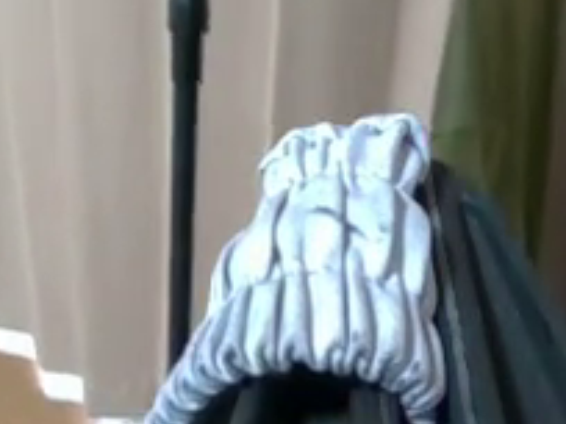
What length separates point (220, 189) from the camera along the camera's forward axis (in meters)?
1.05

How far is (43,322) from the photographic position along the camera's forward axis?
4.331 ft

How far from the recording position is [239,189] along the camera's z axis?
3.465 ft

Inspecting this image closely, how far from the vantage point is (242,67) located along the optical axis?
3.144 ft

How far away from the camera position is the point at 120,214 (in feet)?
3.88

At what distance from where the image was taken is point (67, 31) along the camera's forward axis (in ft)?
3.46

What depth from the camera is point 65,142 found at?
1134mm

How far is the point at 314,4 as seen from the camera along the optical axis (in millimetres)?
808

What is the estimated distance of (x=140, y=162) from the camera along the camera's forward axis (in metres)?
1.11
